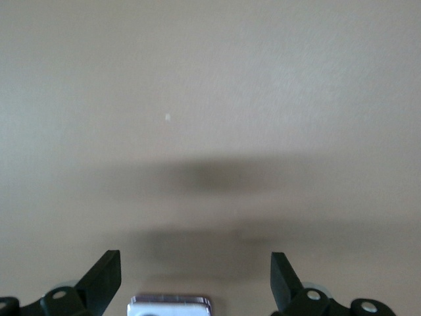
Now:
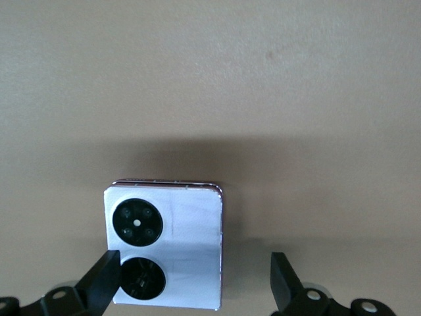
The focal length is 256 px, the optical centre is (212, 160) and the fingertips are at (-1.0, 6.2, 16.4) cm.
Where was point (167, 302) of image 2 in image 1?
out of view
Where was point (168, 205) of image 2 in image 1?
out of view
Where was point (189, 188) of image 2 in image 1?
[187, 305]
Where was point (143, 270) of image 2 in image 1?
out of view
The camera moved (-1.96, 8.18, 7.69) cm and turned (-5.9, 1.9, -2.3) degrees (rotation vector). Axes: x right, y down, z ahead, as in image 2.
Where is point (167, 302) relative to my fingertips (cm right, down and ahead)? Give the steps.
Same point in image 1: out of view, so can't triangulate
Depth ~ 15.9 cm
Right of the camera = (x - centre x) * depth / focal length = (167 - 212) * 15.9 / 256 = -2.8 cm
Down from the camera = (y - centre y) * depth / focal length = (302 - 160) * 15.9 / 256 = 8.8 cm
Offset = (right, down, depth) - fingertips = (-2.8, 8.8, 15.9) - (-1.0, 6.2, 16.4) = (-1.8, 2.6, -0.5) cm
Between the fingers? no
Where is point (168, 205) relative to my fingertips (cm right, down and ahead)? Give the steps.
Same point in image 1: out of view, so can't triangulate
Depth ~ 14.6 cm
Right of the camera = (x - centre x) * depth / focal length = (168 - 212) * 14.6 / 256 = -2.5 cm
Down from the camera = (y - centre y) * depth / focal length = (205 - 160) * 14.6 / 256 = 2.6 cm
Offset = (right, down, depth) - fingertips = (-2.5, 2.6, 14.6) - (-1.0, 6.2, 16.4) = (-1.5, -3.6, -1.8) cm
Between the fingers? no
